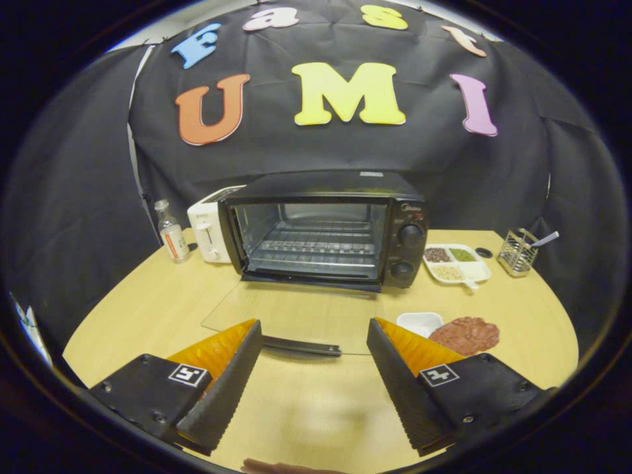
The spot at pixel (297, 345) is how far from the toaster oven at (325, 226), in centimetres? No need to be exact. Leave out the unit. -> 36
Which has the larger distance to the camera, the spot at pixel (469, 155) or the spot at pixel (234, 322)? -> spot at pixel (469, 155)
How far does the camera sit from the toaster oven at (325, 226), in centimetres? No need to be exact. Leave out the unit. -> 54
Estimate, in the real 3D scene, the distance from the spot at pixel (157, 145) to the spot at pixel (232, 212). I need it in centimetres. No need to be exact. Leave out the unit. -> 66
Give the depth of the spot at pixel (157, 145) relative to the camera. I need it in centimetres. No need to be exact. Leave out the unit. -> 58
